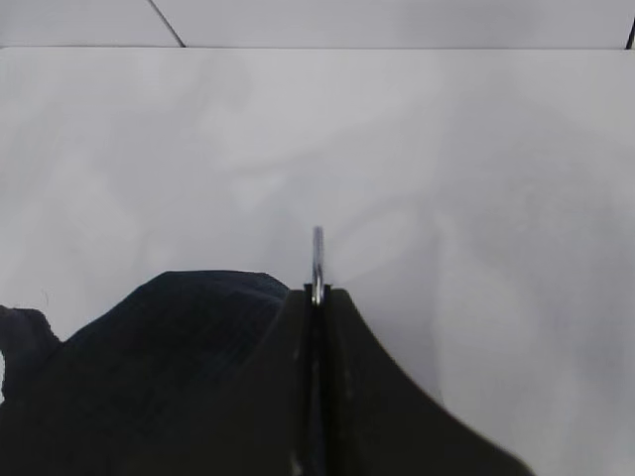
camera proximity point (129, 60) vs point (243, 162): point (243, 162)
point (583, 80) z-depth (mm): 349
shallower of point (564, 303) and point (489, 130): point (564, 303)
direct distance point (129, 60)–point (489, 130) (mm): 377
